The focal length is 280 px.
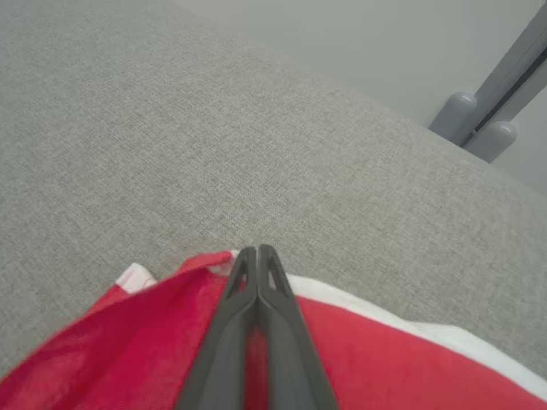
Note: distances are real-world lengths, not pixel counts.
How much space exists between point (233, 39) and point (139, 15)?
9.0 centimetres

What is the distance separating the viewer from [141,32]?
0.23 metres

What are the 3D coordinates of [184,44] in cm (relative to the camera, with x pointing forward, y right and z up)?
(22.4, -7.1, 12.6)

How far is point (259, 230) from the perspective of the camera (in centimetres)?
13.3

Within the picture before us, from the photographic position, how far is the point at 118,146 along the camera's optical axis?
15.2 cm

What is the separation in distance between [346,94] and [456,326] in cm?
16.2

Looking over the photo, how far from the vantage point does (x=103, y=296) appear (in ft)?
0.34

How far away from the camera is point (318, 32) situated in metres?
0.53

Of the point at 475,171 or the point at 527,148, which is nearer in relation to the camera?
the point at 475,171

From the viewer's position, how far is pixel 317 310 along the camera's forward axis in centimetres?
11.2

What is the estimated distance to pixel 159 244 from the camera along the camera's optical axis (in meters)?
0.12

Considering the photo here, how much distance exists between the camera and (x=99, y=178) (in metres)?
0.14

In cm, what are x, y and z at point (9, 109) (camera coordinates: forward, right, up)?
(16.1, -16.2, 6.0)

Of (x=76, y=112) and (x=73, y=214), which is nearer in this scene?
(x=73, y=214)

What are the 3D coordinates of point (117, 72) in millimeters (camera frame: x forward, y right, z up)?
(191, -107, 91)

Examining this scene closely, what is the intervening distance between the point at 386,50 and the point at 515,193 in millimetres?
380

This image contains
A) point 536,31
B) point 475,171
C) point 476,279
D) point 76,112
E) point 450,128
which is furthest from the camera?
point 450,128

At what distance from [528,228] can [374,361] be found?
128mm

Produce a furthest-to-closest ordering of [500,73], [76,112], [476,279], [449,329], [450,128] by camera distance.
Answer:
[450,128] → [500,73] → [76,112] → [476,279] → [449,329]

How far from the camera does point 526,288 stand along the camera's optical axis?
0.448ft

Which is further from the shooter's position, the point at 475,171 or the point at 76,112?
the point at 475,171

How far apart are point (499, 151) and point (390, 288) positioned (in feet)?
1.42

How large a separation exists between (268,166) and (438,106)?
0.44 meters
